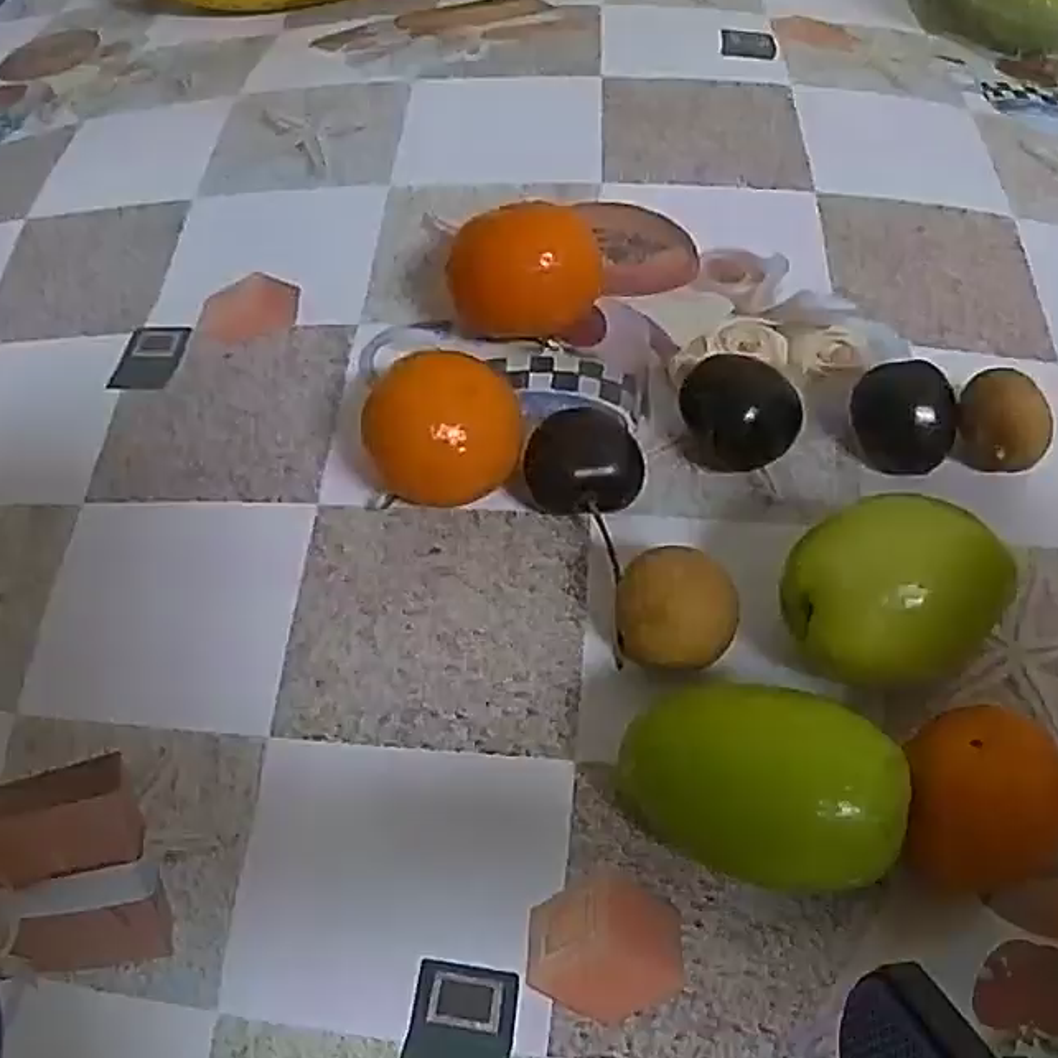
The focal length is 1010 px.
How wide is the green mango at column 783, row 790 from the gripper's point of view? Answer in inches.
~1.4 inches
Which has more distance from the camera: the green mango at column 783, row 790 or the small tan fruit at column 673, row 603?
The small tan fruit
